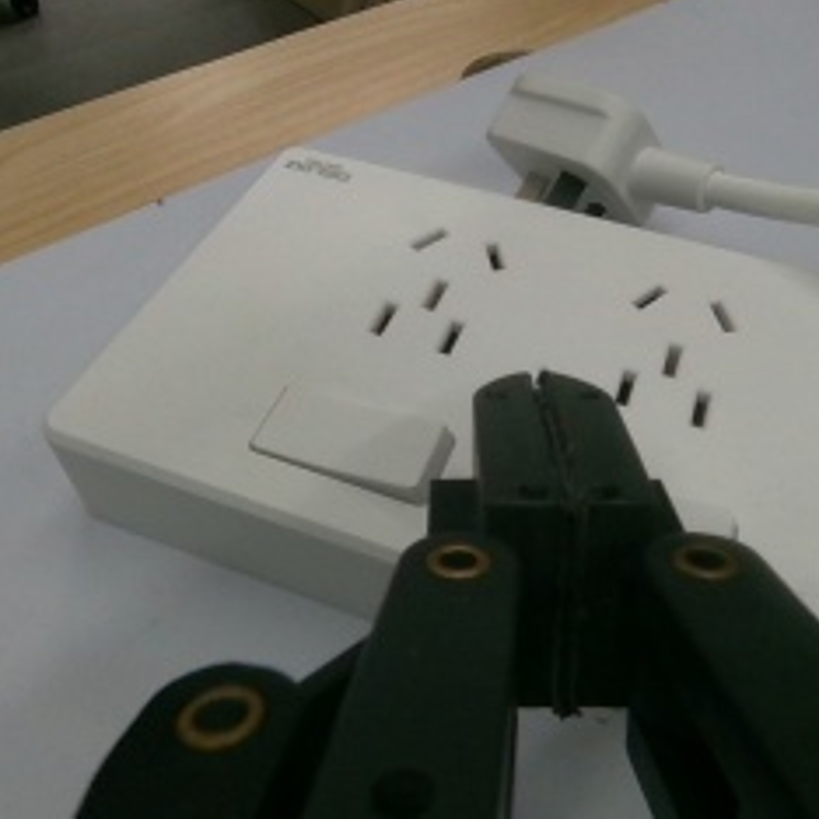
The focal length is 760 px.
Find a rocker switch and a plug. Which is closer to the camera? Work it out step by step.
Rocker switch: pixel (351, 442), depth ≈ 11.5 cm
Plug: pixel (568, 141), depth ≈ 16.2 cm
Depths: 11.5 < 16.2
Closer: rocker switch
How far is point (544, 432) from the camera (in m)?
0.091
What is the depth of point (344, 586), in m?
0.120
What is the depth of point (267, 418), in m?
0.119
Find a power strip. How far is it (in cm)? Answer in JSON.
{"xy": [768, 400], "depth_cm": 12.7}
